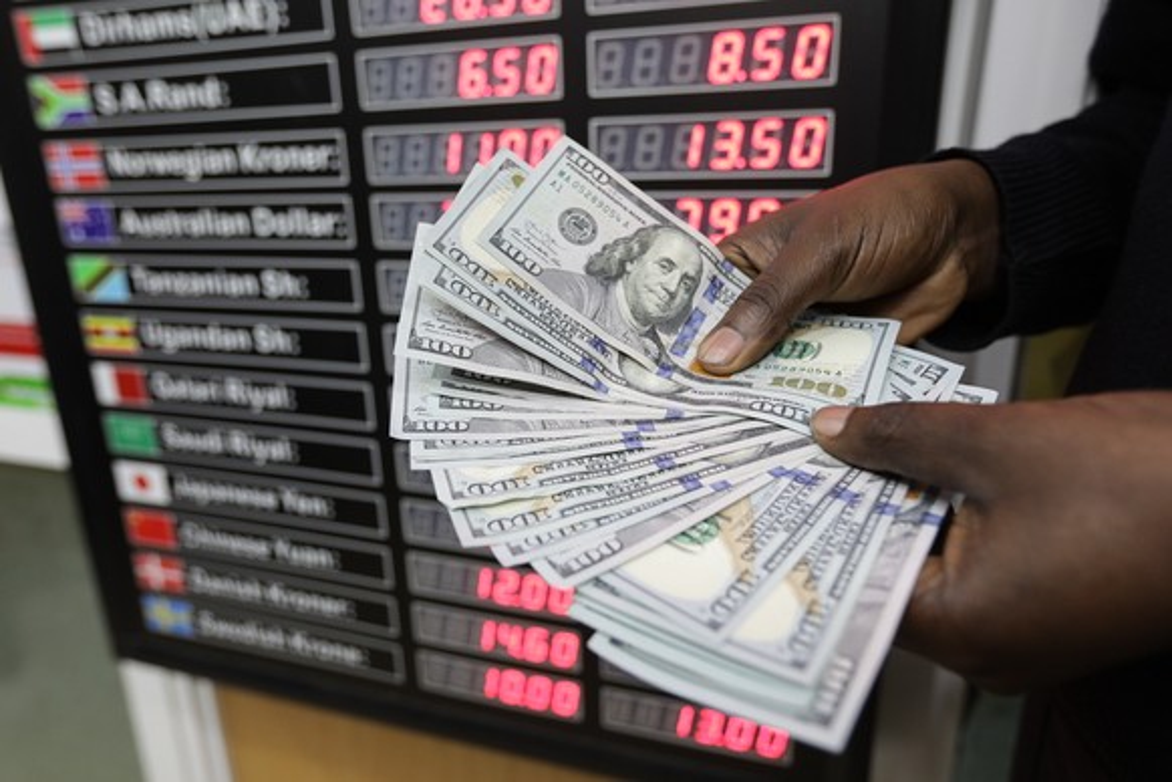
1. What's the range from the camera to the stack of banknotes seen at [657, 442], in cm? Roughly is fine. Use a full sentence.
The depth of the stack of banknotes seen at [657, 442] is 34 centimetres.
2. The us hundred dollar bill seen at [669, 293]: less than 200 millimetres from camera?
No
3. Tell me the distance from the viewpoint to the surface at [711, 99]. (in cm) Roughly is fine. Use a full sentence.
Measured from the camera, the surface at [711, 99] is 41 centimetres away.
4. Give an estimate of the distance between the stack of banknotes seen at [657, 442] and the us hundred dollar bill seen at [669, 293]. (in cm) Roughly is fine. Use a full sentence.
In the real scene, the stack of banknotes seen at [657, 442] and the us hundred dollar bill seen at [669, 293] are separated by 6 centimetres, point to point.
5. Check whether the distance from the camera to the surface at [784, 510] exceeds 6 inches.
Yes
